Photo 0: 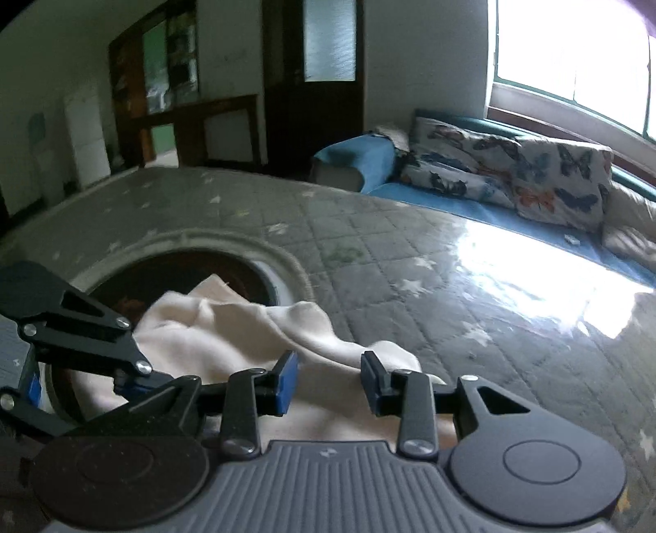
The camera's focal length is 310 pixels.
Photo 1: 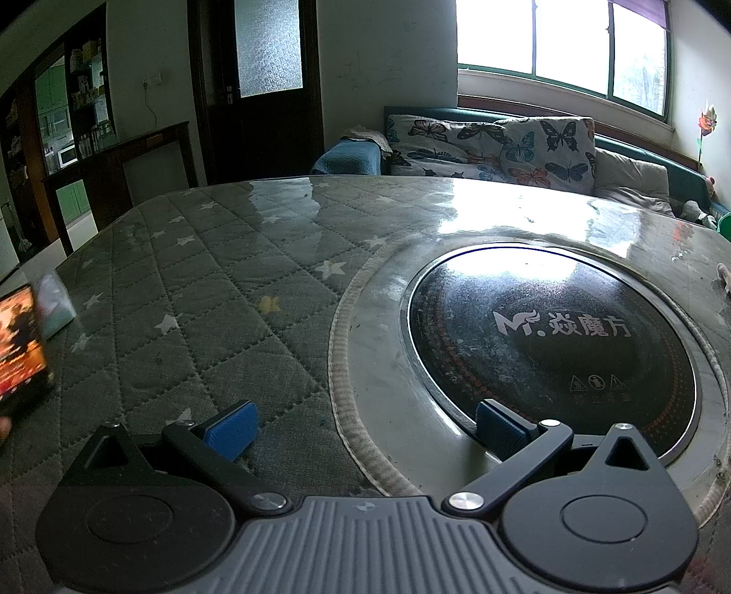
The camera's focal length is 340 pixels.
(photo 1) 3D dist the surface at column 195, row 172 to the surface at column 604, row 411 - 2.563 m
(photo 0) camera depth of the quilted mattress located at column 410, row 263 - 0.285 m
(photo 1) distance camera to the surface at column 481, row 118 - 1.532 m
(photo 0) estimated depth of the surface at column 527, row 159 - 1.092 m
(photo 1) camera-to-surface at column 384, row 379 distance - 0.180 m
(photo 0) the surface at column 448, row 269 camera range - 0.279 m
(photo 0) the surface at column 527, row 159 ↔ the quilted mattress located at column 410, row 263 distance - 1.277 m
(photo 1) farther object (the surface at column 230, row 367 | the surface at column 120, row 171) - the surface at column 120, row 171
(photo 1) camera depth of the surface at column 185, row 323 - 0.217 m
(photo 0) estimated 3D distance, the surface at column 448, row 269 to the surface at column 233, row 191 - 0.317 m
